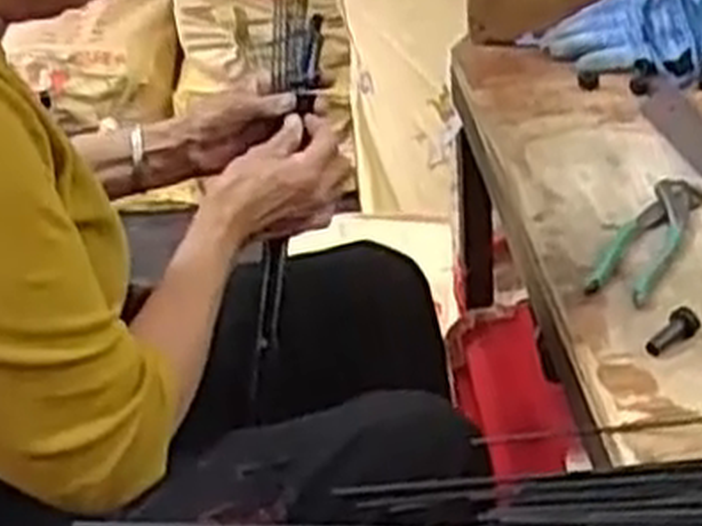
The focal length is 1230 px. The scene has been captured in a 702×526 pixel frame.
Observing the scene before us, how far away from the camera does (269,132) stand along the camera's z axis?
40.10 inches

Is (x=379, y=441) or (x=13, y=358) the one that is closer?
(x=13, y=358)

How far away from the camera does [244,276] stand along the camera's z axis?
1.05m

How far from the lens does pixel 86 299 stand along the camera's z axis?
2.394 feet

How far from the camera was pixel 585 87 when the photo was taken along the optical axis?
1.06 metres

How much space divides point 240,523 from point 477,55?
0.52 meters

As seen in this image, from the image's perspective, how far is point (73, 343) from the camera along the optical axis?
0.73 metres

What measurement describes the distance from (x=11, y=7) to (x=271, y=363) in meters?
0.44

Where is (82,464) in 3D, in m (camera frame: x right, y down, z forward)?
(-0.157, 0.118, 0.754)

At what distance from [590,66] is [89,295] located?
53.7cm

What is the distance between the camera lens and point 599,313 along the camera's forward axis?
747 millimetres

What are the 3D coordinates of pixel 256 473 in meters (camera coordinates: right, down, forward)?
(-0.060, 0.134, 0.812)

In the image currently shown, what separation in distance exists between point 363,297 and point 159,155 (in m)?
0.21

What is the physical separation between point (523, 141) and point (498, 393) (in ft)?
0.91

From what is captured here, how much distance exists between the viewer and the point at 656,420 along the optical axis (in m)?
0.65

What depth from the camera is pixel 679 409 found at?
0.66 meters

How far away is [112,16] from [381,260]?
181.6cm

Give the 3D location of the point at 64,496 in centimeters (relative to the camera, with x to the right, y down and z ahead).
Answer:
(-17.3, 14.1, 78.0)

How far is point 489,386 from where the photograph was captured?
1137mm

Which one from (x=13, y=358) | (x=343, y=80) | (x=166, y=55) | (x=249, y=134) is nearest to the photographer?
(x=13, y=358)

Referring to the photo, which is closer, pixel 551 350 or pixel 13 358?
pixel 13 358

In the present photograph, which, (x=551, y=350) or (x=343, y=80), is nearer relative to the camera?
(x=551, y=350)

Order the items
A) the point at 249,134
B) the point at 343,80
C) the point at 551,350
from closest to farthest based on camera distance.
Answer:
1. the point at 249,134
2. the point at 551,350
3. the point at 343,80
